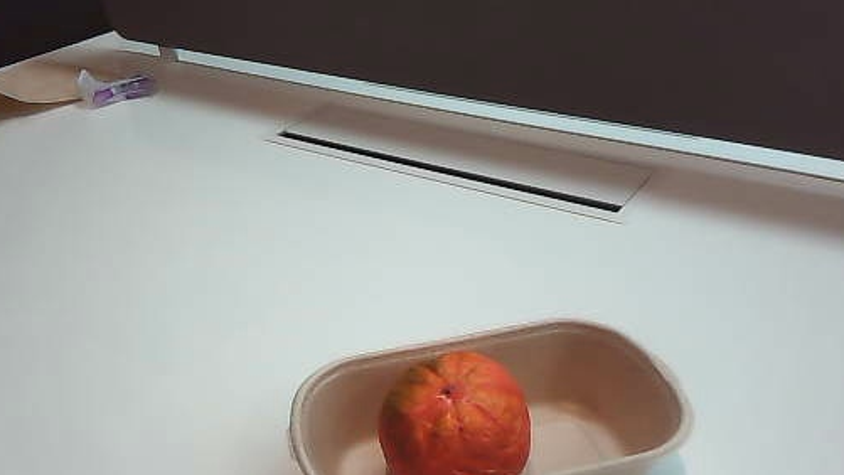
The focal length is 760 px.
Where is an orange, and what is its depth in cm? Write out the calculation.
Pixel: (454, 425)
Endpoints: (377, 439), (527, 406)
Size in pixels = √((527 - 377)² + (439 - 406)²) = 154 px
Physical size ≈ 7.3 cm
Distance from the camera = focal length × physical size / size in pixels = 760 × 7.3 / 154 = 36.0 cm
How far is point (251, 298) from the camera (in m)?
0.55
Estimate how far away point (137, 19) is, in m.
1.03
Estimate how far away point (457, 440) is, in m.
0.34
